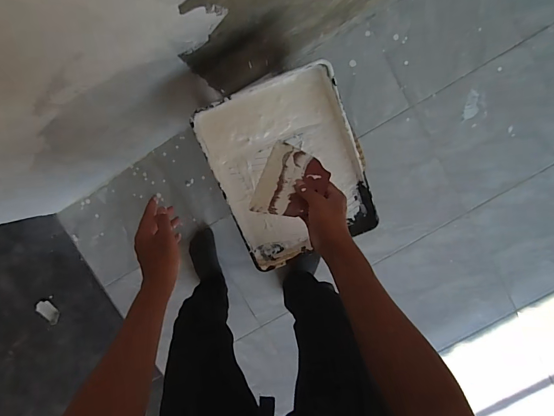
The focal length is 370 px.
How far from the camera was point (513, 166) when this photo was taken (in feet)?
3.87

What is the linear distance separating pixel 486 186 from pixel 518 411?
0.98m

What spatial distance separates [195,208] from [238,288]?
0.31 metres

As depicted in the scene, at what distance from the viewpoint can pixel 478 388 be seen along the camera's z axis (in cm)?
131.3

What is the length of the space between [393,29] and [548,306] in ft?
3.42

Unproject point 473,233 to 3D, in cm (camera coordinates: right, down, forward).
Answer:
(63.8, 8.3, 120.2)

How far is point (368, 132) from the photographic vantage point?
119.8 centimetres

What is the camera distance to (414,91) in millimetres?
1152

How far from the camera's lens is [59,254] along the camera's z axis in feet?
4.14

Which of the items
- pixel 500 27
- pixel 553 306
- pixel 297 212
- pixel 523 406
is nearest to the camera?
pixel 297 212

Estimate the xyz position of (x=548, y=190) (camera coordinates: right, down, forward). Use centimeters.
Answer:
(87.3, -5.6, 119.5)

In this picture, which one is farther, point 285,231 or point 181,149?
point 181,149

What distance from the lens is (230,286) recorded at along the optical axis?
48.93 inches

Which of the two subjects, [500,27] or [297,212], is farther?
[500,27]

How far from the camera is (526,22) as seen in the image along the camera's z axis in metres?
1.11

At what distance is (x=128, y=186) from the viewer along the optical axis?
1199 millimetres

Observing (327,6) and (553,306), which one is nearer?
(327,6)

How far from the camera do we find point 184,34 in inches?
22.47

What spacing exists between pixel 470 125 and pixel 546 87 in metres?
0.25

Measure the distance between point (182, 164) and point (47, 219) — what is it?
50.1 centimetres

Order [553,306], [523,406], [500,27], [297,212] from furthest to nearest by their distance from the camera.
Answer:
[523,406] > [553,306] > [500,27] > [297,212]

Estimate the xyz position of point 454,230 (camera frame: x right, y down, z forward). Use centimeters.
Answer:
(58.1, 7.4, 120.6)

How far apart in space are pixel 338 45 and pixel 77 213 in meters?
1.00
